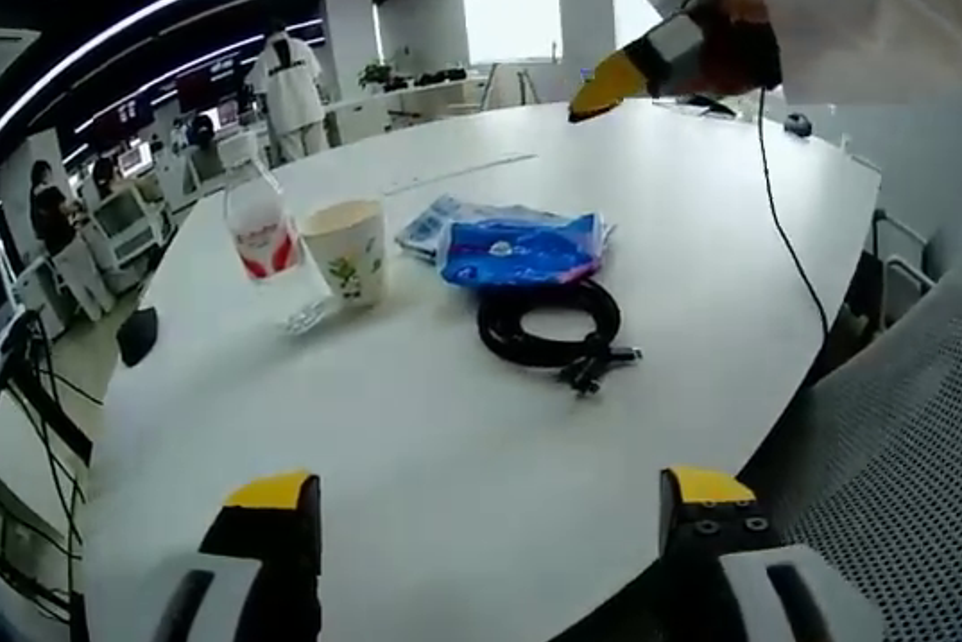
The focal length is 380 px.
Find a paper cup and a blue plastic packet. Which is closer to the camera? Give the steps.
Paper cup: pixel (343, 235), depth ≈ 27.6 cm
Blue plastic packet: pixel (489, 253), depth ≈ 32.0 cm
Compare the depths: 27.6 < 32.0
Closer: paper cup
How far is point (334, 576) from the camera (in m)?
0.15
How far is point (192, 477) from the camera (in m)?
0.19
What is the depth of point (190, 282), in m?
0.42
